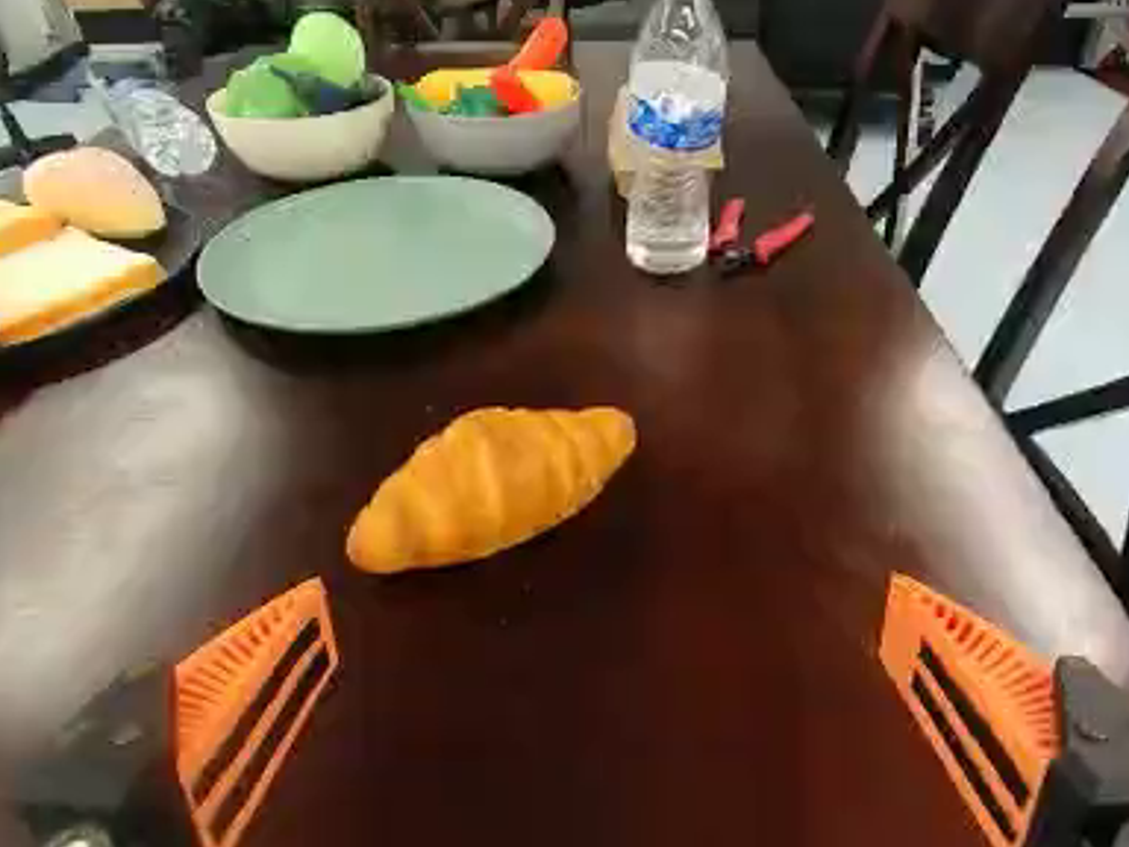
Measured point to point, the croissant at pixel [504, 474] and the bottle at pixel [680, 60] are 29.2 centimetres apart.
